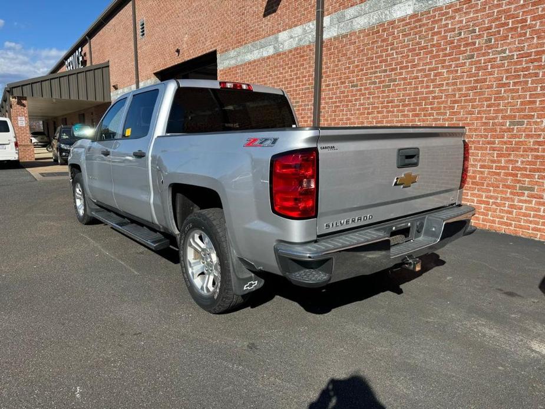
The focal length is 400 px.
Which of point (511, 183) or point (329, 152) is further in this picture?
point (511, 183)

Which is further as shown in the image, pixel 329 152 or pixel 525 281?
pixel 525 281

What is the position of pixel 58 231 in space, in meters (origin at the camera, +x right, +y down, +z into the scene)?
(-3.39, 0.42, 6.30)

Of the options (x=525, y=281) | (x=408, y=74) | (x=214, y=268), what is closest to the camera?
(x=214, y=268)

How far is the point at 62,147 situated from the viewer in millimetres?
18328

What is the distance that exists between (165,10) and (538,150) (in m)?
14.3

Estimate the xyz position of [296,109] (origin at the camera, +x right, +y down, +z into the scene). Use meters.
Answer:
(0.59, -2.30, 9.70)

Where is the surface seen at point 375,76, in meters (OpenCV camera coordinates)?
(1.96, -2.43, 7.58)

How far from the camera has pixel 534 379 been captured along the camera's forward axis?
259cm

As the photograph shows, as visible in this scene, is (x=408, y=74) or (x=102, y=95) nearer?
(x=408, y=74)

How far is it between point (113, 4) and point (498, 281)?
21.8 m

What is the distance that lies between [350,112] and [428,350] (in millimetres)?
6049

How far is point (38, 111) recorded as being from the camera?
3619 cm

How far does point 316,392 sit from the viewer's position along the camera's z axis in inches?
96.7

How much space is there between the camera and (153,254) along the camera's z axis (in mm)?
5078

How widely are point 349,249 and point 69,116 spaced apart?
41.2 meters

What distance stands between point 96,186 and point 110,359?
3.48 metres

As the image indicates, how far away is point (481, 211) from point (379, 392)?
15.8 feet

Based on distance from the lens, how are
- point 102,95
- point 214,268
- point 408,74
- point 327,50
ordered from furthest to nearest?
point 102,95 > point 327,50 > point 408,74 > point 214,268

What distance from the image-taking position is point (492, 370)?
2689mm

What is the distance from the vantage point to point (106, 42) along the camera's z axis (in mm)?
22625

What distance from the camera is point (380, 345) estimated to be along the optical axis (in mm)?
2986

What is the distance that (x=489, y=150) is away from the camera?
239 inches
